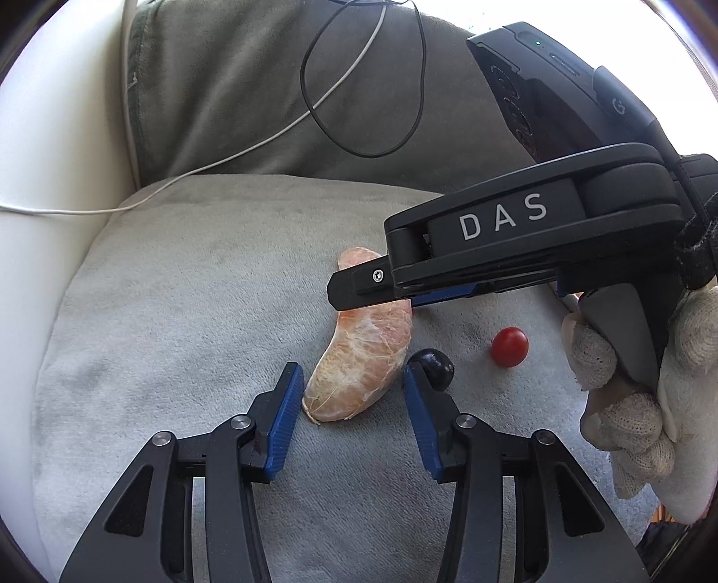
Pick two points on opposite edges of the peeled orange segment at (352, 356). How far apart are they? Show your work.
True size ≈ 3.4 cm
Edge pixels: (328, 346), (395, 376)
Apparent size = √((395 - 328)² + (376 - 346)²) = 73 px
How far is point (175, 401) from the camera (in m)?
0.100
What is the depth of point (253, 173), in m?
0.237
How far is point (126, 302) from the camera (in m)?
0.122
